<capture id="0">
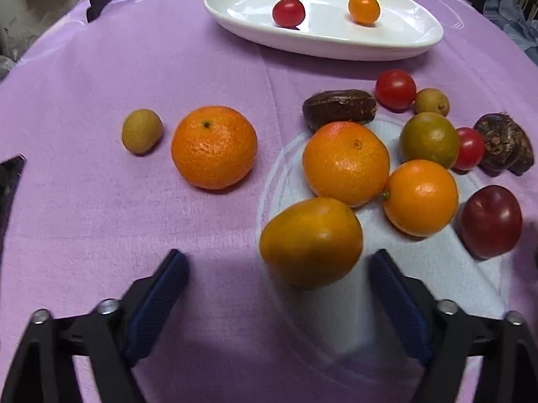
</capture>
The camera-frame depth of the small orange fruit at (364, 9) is 22.1 centimetres.
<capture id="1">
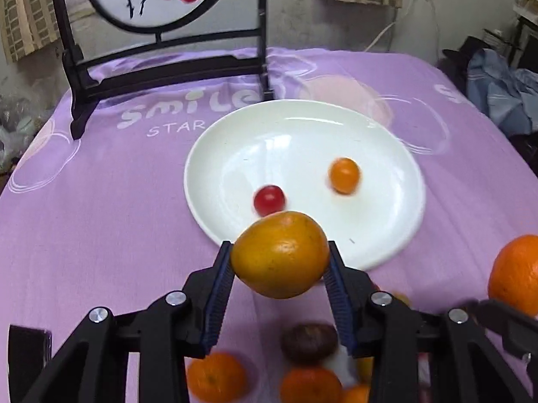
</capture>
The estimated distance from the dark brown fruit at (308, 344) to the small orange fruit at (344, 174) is 16.8 centimetres.
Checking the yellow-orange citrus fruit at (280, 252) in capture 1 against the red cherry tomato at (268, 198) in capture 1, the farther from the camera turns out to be the red cherry tomato.
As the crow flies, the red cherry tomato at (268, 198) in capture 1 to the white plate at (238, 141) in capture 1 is 11.4 centimetres.
